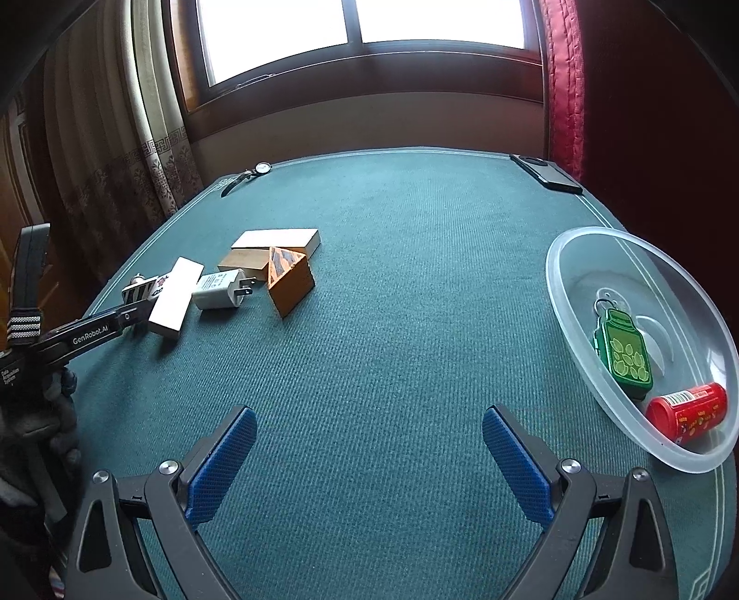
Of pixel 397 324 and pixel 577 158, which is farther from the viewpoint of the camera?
pixel 577 158

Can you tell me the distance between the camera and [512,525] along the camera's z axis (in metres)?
0.10

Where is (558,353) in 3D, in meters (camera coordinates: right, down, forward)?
(0.122, 0.018, 0.156)

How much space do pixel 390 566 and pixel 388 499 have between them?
3.5cm

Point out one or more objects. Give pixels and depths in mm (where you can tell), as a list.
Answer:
- red canister (686,411)
- clear plastic bowl (578,295)
- wedge (291,279): 196 mm
- black phone (548,173): 357 mm
- green bottle-shaped keychain (626,353)
- plank (173,297): 208 mm

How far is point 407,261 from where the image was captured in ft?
0.75

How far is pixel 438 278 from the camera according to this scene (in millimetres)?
212

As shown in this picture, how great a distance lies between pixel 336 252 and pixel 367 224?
5.4 centimetres

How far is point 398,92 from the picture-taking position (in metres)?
0.52

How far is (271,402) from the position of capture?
0.517 feet

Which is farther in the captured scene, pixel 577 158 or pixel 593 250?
pixel 577 158

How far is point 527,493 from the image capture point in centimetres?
6.7

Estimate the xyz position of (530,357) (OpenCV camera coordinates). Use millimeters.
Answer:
(100, 20, 157)

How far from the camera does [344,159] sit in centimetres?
46.2

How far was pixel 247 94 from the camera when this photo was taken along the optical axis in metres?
0.54

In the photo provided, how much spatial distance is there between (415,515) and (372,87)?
0.78 meters

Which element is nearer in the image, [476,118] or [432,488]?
[432,488]

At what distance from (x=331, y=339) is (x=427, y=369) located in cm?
6.5
